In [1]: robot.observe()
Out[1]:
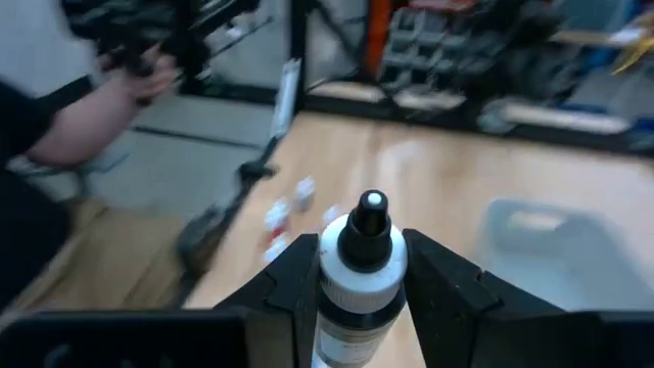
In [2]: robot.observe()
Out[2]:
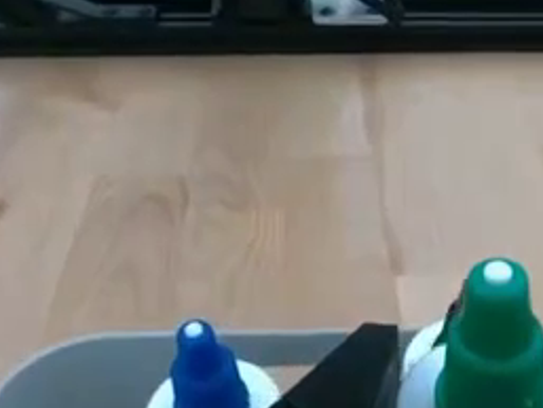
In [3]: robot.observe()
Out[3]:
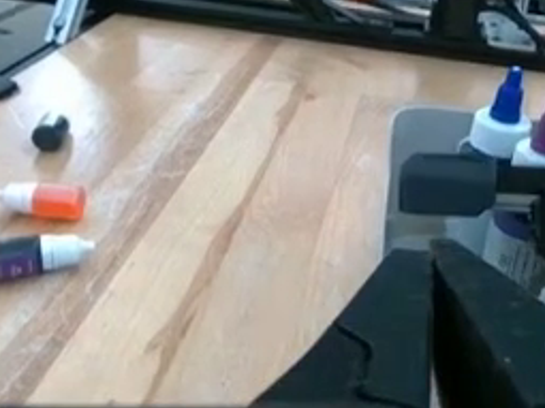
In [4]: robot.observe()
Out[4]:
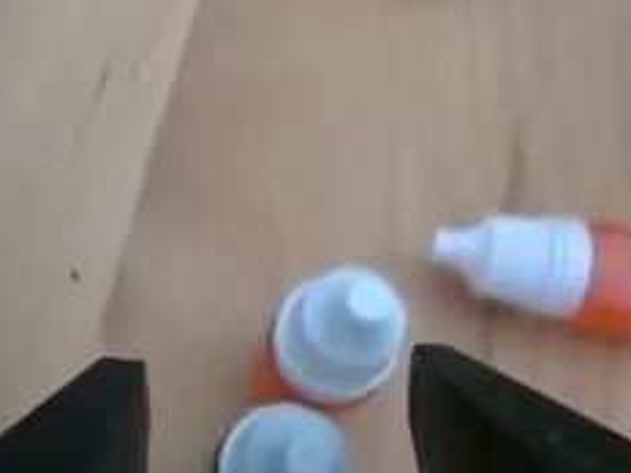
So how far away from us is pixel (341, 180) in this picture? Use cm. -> I'd say 17.0 centimetres.
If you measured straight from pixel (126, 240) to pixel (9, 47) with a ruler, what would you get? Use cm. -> It's about 4.7 centimetres.
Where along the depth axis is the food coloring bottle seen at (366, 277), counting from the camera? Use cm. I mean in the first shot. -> Its depth is about 9.0 centimetres.
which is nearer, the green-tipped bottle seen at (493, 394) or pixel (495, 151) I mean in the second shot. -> Going with the green-tipped bottle seen at (493, 394).
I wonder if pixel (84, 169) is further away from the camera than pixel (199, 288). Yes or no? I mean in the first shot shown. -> Yes
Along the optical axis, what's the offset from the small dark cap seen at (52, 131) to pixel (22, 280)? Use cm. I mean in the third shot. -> About -10.8 centimetres.
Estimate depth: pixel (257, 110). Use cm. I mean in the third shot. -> Its depth is about 55.0 centimetres.
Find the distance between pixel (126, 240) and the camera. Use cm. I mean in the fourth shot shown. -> 15.8 centimetres, roughly.
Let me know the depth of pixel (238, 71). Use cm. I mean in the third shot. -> Roughly 61.6 centimetres.
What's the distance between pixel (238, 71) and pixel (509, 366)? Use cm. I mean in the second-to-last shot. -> Somewhere around 57.1 centimetres.
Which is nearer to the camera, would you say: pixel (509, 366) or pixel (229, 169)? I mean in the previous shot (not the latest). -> Pretty sure it's pixel (509, 366).
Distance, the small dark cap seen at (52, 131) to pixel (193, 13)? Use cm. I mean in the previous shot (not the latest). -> I get 30.6 centimetres.
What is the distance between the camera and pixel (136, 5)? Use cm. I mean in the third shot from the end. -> Depth: 49.2 centimetres.
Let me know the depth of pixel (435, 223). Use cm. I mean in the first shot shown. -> That's 47.3 centimetres.
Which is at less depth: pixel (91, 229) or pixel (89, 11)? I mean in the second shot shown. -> It's pixel (91, 229).
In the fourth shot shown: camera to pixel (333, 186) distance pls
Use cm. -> The depth is 17.0 centimetres.
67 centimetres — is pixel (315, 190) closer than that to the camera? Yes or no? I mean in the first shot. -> Yes
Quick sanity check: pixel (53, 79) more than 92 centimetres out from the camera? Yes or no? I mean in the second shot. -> No
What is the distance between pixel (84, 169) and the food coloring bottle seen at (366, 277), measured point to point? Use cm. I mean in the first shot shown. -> Around 92.7 centimetres, point to point.
